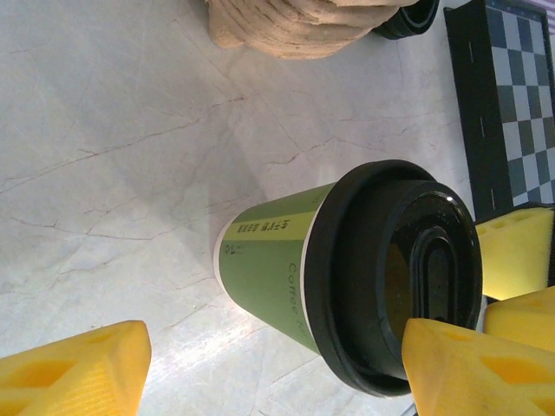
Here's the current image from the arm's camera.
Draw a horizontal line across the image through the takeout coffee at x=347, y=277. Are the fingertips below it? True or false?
True.
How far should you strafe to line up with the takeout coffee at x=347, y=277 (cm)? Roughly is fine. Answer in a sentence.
The lateral move that lines the hand up with the takeout coffee at x=347, y=277 is 2cm to the right.
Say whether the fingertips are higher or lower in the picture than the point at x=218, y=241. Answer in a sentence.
The fingertips are lower in the picture.
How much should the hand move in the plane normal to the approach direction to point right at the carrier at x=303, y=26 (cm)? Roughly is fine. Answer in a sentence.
Aligning the claw with the carrier at x=303, y=26 in the gripper frame takes 1cm to the right and 8cm up.
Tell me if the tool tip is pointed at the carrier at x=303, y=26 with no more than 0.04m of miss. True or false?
false
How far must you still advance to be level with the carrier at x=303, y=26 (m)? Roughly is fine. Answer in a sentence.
Counting only the direction the gripper points, the carrier at x=303, y=26 is ahead of the jaw tips by 0.11m.
